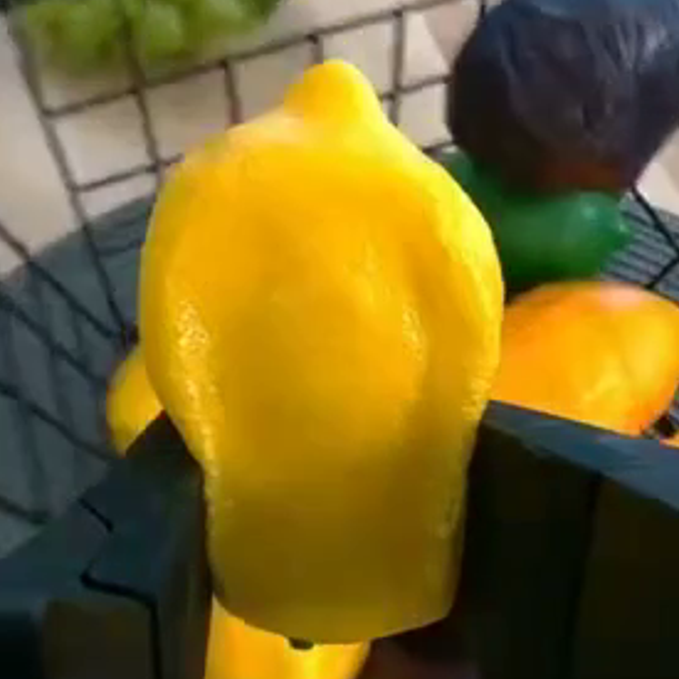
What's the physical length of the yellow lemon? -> Maybe 2.4 inches.
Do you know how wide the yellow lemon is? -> Somewhere near 1.5 inches.
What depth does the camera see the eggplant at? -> Roughly 7.7 inches from the viewpoint.
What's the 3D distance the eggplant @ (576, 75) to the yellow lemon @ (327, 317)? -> Around 5.6 inches, point to point.
